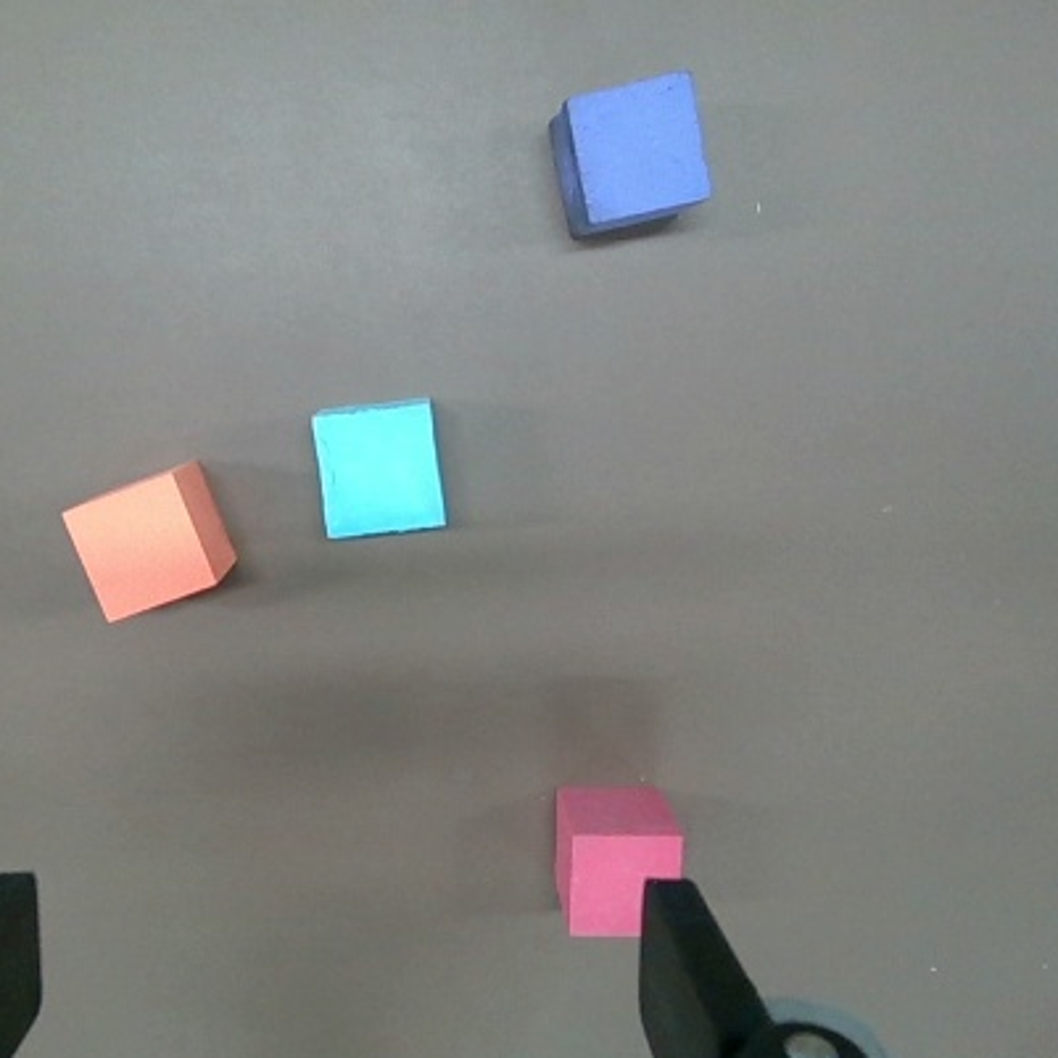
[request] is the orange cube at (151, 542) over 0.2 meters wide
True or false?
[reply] false
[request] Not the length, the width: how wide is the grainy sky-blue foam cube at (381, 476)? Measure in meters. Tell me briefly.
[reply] Looks like 0.056 meters.
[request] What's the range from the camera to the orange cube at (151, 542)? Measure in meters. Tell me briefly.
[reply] Roughly 0.500 meters from the viewpoint.
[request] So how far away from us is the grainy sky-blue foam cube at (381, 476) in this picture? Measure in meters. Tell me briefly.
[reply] Estimated at 0.497 meters.
